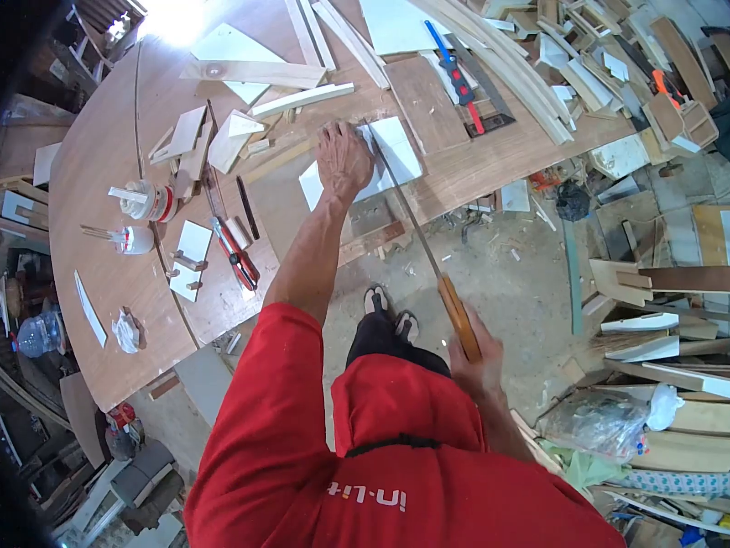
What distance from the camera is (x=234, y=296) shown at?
0.52 metres

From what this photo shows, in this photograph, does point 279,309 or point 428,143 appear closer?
point 279,309

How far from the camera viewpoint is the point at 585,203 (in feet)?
3.59

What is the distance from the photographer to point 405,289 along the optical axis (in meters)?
1.26

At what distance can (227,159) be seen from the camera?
48.8 cm

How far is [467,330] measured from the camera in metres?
0.35

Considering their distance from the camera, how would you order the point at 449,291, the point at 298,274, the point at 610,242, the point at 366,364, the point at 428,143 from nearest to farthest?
the point at 298,274 < the point at 449,291 < the point at 428,143 < the point at 366,364 < the point at 610,242

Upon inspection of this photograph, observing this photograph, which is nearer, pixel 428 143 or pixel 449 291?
pixel 449 291

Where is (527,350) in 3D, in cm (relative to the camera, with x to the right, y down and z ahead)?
(83.1, 39.5, 124.1)

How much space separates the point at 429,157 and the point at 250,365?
17.25 inches

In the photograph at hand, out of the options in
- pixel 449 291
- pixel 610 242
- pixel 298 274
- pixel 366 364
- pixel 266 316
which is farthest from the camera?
pixel 610 242

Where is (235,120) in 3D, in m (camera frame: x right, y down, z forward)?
(-0.278, -0.317, 0.477)

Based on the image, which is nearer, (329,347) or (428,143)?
(428,143)

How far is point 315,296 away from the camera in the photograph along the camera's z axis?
303 millimetres

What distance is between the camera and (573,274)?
1.17m

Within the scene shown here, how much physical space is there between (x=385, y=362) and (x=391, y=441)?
0.22m

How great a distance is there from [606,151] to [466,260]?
83.7 centimetres

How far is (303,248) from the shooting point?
316 mm

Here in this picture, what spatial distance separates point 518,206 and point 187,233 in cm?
125.5

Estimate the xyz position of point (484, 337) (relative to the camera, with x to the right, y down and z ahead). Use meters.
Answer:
(0.158, 0.085, 0.344)

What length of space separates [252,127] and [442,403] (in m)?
0.64

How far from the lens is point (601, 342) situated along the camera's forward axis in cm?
116.5

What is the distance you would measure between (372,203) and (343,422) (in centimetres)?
38.7
